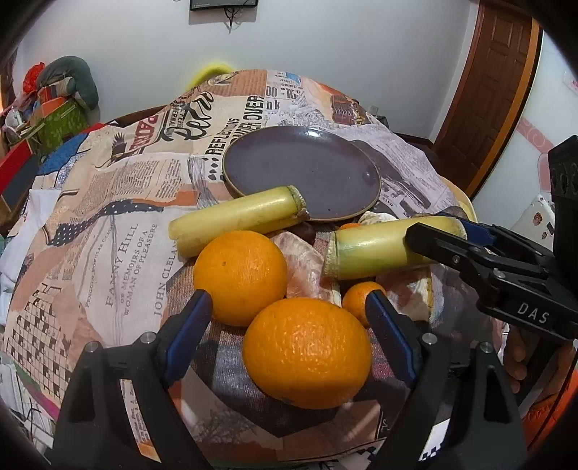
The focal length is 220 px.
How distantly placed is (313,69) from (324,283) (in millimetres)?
1608

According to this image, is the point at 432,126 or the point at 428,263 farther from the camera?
the point at 432,126

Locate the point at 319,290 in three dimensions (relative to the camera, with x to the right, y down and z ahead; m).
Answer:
(0.020, 0.040, 0.151)

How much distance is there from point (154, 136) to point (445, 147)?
95.46 inches

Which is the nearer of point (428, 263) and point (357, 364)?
point (357, 364)

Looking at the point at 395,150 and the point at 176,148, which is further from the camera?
the point at 395,150

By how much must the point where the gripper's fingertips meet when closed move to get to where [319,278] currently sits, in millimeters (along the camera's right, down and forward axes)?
(22, -3, 25)

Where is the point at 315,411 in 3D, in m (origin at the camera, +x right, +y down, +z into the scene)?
(0.015, 0.108, 0.103)

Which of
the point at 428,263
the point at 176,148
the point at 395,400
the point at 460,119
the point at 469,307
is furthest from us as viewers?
the point at 460,119

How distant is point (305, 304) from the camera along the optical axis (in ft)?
0.328

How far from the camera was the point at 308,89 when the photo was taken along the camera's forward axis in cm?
56.6

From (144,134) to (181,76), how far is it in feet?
3.898

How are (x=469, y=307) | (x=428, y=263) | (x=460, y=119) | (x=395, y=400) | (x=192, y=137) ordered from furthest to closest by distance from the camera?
(x=460, y=119) > (x=192, y=137) > (x=469, y=307) > (x=428, y=263) > (x=395, y=400)

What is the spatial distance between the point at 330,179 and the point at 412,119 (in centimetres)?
212.2

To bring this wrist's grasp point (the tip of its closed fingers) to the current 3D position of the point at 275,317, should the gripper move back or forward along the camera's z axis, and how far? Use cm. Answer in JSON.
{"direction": "back", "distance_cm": 3.6}

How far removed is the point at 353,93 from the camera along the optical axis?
1.445 metres

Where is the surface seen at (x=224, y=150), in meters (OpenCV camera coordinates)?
(-0.089, -0.112, 0.279)

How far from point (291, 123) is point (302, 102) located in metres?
0.163

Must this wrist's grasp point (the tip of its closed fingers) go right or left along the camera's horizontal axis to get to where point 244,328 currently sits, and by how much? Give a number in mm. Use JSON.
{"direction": "left", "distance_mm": 30}

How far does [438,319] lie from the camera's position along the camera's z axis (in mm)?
148

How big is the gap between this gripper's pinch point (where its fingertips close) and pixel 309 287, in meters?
0.026

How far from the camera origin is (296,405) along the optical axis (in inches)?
3.26

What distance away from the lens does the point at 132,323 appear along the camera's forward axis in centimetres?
12.1

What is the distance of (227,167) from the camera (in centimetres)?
23.6

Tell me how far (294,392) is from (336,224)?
0.165 metres

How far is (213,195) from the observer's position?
223 mm

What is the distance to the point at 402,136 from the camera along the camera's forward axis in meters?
1.853
